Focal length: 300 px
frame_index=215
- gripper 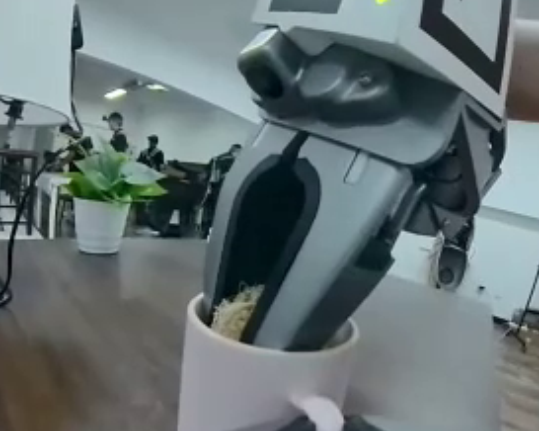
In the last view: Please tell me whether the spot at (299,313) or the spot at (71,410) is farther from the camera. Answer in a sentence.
Between the spot at (299,313) and the spot at (71,410), the greater distance from the camera belongs to the spot at (71,410).
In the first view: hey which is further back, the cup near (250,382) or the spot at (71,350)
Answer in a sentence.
Comparing the cup near (250,382) with the spot at (71,350), the object at greater depth is the spot at (71,350).
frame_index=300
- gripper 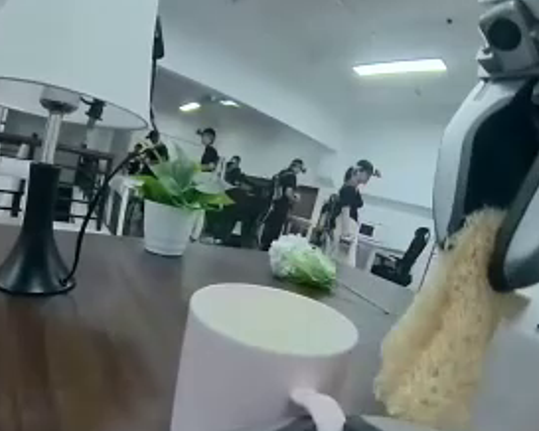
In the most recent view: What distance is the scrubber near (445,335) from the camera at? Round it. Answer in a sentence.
The z-distance from the camera to the scrubber near (445,335) is 9 centimetres.
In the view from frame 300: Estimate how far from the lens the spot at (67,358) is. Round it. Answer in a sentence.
The camera is separated from the spot at (67,358) by 19 centimetres.
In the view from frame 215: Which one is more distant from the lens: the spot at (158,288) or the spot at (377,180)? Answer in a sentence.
Of the two, the spot at (158,288) and the spot at (377,180), the farther is the spot at (158,288).
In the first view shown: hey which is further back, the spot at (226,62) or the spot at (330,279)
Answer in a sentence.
Comparing the spot at (226,62) with the spot at (330,279), the object at greater depth is the spot at (226,62).
